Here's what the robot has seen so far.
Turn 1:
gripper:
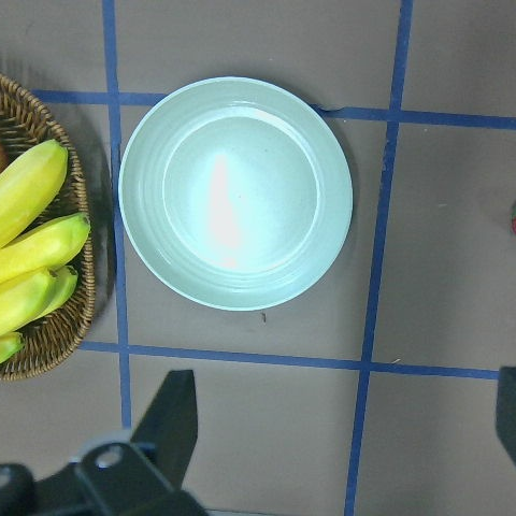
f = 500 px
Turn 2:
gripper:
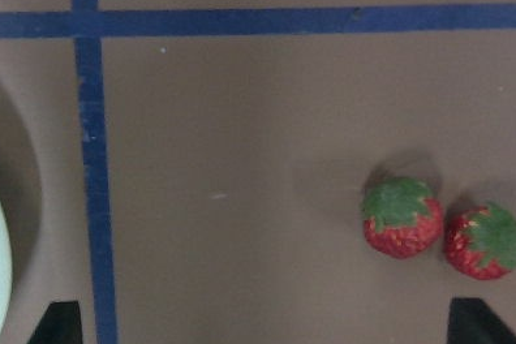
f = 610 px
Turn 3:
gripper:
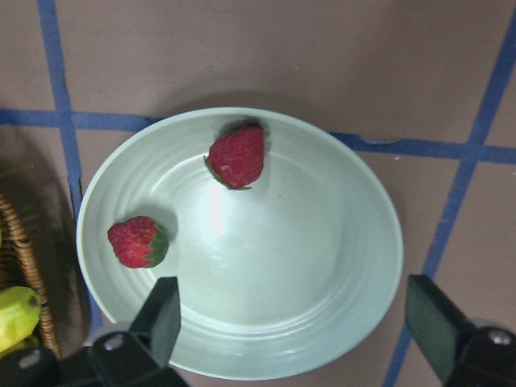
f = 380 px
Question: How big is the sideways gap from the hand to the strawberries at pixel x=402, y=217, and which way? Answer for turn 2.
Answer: 58 mm right, roughly.

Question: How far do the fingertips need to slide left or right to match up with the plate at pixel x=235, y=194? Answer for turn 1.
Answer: 83 mm left, approximately.

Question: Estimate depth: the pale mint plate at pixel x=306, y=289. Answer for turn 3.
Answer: It's roughly 258 mm from the lens.

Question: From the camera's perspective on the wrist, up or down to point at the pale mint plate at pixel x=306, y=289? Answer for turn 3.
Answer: Direction: down.

